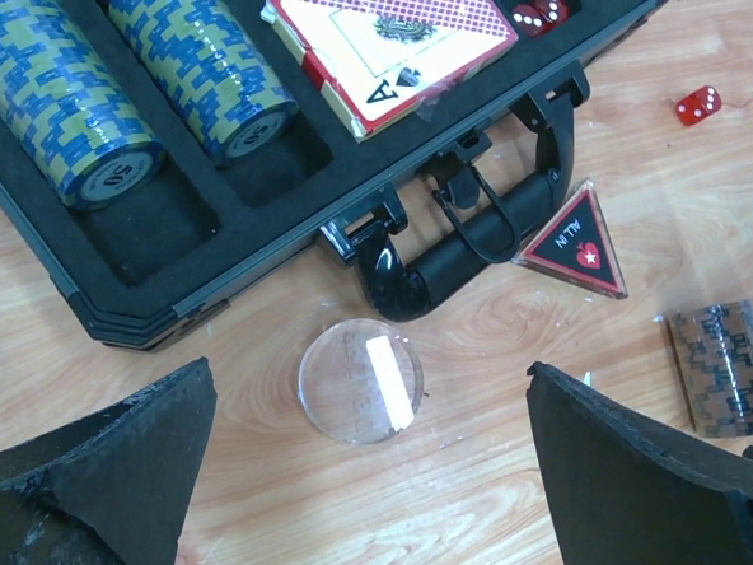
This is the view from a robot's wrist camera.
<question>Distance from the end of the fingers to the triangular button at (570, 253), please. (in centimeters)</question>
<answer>18.4 cm.</answer>
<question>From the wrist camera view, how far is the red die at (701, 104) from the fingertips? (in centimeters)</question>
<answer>30.2 cm.</answer>
